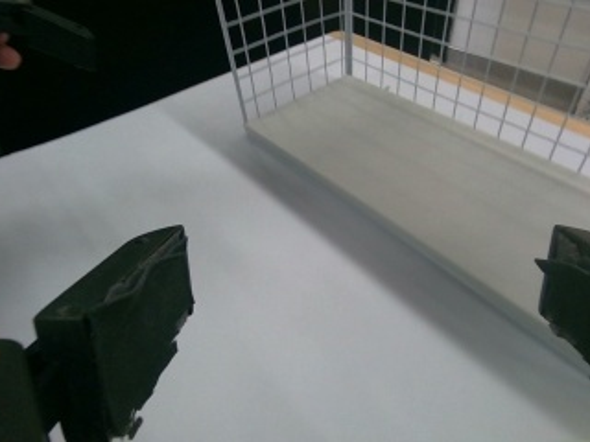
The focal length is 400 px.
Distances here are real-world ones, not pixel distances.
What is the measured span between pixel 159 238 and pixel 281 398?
185 millimetres

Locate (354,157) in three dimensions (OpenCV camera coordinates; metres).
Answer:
(0.056, -0.058, 0.365)

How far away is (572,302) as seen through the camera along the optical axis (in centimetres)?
7.6

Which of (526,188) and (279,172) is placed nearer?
(526,188)

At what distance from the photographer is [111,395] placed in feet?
0.214

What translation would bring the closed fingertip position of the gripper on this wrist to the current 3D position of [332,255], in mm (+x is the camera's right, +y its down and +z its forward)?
(11, 20, 199)

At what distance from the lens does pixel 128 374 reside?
2.73 inches

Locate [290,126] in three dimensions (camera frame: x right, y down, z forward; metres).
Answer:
(-0.003, -0.098, 0.416)

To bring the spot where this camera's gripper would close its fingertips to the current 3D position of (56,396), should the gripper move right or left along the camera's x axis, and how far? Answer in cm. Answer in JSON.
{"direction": "left", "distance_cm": 5.4}

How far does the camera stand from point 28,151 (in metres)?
0.468

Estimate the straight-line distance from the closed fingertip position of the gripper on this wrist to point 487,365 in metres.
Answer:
0.176

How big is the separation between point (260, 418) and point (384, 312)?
10.2 centimetres

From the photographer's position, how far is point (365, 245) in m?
0.311

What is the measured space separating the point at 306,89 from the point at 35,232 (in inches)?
12.44

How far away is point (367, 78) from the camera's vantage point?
49.1 centimetres

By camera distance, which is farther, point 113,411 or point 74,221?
point 74,221

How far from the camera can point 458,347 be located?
9.61 inches

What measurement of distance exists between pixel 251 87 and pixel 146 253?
465 millimetres

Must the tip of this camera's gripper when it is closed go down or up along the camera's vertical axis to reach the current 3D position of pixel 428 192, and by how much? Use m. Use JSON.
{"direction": "up", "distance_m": 0.030}

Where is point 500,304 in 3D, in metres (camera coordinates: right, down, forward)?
(0.135, 0.055, 0.251)

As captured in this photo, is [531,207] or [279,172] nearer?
[531,207]

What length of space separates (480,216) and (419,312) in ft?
0.305

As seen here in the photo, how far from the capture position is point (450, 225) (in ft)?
0.967

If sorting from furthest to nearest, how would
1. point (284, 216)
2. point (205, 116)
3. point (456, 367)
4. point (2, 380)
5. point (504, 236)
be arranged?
point (205, 116), point (284, 216), point (504, 236), point (456, 367), point (2, 380)

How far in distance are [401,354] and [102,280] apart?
21.5cm

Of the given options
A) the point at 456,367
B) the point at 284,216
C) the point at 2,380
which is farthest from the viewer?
the point at 284,216

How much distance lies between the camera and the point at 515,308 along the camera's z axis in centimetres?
24.4
